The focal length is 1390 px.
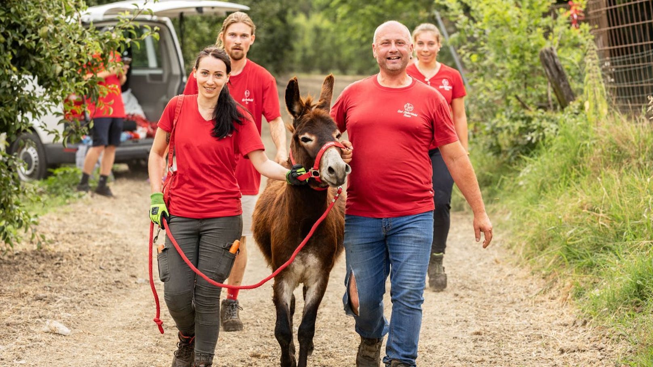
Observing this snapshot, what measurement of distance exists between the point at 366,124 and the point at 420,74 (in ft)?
14.9

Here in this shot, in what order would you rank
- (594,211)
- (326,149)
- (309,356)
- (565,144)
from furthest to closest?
1. (565,144)
2. (594,211)
3. (309,356)
4. (326,149)

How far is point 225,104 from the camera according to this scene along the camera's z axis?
8406 millimetres

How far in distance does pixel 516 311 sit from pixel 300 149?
3.93 metres

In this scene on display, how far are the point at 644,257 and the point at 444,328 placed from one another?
171 centimetres

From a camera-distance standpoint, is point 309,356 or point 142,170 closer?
point 309,356

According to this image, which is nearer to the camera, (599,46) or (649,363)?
(649,363)

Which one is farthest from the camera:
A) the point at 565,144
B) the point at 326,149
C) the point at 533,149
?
the point at 533,149

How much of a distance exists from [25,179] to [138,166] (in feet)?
16.6

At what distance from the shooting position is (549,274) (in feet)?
40.9

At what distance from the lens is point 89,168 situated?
20047 mm

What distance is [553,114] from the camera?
17500mm

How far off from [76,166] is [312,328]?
1353 centimetres

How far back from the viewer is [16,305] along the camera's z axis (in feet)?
36.8

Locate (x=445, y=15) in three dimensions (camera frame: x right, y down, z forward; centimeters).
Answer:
(223, -314, 2598)

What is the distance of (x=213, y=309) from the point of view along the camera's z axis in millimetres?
8375

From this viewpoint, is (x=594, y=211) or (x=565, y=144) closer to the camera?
(x=594, y=211)

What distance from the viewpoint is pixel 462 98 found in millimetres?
12453

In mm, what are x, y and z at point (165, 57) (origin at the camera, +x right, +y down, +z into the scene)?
(-2856, -2237, 24578)

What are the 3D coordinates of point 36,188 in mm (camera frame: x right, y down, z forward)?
(-2924, 53, 14031)

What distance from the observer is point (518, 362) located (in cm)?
937

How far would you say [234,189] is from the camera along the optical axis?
8.50 m

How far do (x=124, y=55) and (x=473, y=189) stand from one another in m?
15.3
